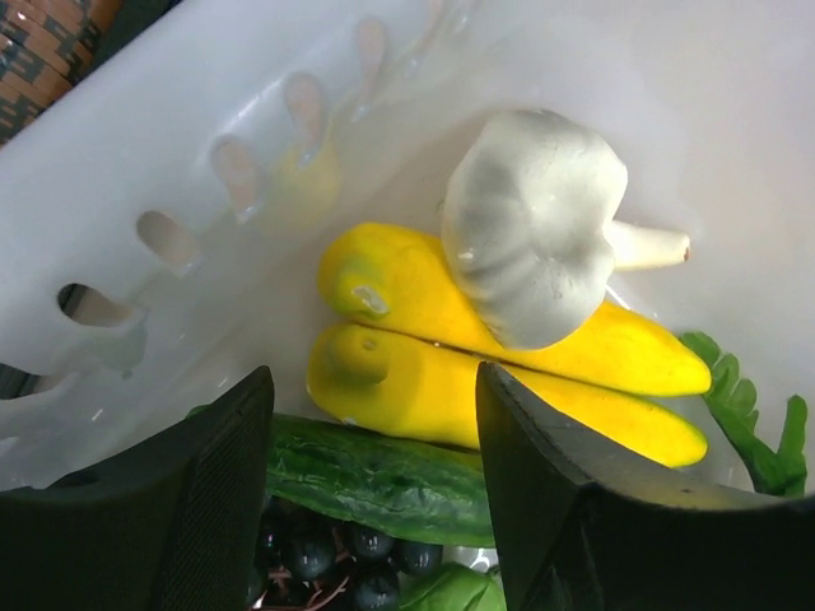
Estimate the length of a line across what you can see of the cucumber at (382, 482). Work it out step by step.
Actual size ≈ 2.7 cm
Edges: (373, 527), (393, 437)
Size in the image = √((393 - 373)² + (527 - 437)²) = 92 px
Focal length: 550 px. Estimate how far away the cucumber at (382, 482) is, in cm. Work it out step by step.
Distance from the camera = focal length · actual size / size in the image = 550 · 2.7 / 92 = 16.1 cm
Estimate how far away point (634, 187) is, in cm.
19.9
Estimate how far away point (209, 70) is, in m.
0.063
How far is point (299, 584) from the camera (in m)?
0.174
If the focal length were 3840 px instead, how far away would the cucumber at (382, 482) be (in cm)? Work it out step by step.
Distance from the camera = focal length · actual size / size in the image = 3840 · 2.7 / 92 = 112.7 cm
